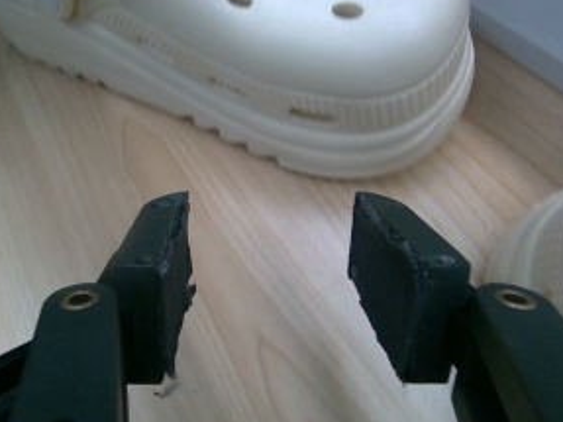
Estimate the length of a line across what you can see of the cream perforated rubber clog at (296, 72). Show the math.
Actual size ≈ 19.5 cm
Edge pixels: (67, 72), (471, 72)
Size in pixels = 471 − 67 = 404 px
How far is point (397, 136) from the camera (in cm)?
15.5
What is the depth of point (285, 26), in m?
0.14
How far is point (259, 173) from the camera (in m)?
0.19
